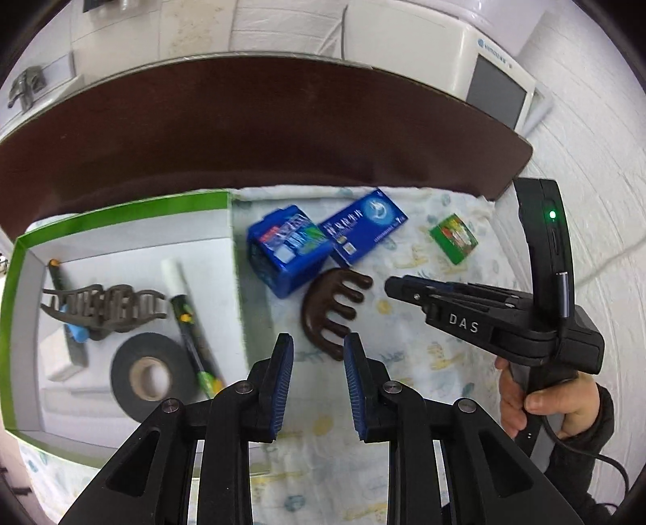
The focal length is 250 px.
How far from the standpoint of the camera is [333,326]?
219 millimetres

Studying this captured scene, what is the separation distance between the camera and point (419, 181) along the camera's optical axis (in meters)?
0.310

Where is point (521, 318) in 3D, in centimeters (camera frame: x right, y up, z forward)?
(10.4, -2.2, 9.7)

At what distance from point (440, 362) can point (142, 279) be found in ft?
1.054

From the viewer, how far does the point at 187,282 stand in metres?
0.211

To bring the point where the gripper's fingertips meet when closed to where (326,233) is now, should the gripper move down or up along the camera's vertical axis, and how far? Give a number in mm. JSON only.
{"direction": "up", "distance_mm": 78}

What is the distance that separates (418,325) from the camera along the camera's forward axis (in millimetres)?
252

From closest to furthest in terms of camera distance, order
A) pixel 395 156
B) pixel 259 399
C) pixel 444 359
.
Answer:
pixel 259 399, pixel 444 359, pixel 395 156

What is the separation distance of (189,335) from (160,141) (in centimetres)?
17.5

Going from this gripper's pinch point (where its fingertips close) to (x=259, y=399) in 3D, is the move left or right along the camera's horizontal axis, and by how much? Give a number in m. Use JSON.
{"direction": "left", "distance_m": 0.021}

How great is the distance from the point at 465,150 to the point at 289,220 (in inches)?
10.22

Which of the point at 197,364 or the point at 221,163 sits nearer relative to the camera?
the point at 197,364

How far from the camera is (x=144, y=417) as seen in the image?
12.9 cm

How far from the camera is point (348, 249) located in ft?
0.819

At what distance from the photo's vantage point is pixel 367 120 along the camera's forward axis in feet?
0.687

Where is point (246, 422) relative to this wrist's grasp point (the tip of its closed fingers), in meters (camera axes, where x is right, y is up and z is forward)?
(-0.023, -0.011, -0.065)

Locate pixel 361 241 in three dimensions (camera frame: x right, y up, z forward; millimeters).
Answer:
(43, 36, 257)

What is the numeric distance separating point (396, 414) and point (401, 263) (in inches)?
9.18

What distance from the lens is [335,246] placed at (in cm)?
24.7

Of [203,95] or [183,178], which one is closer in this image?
[203,95]

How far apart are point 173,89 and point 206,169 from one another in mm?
97

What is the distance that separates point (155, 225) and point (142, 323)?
9.1cm

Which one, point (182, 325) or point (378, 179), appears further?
point (378, 179)

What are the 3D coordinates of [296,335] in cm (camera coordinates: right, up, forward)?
(-2.3, -5.3, 21.7)

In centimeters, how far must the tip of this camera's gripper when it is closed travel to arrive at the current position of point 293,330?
9.3

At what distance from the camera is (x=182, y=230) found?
209 millimetres

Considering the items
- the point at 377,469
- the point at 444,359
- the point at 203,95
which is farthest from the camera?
the point at 444,359
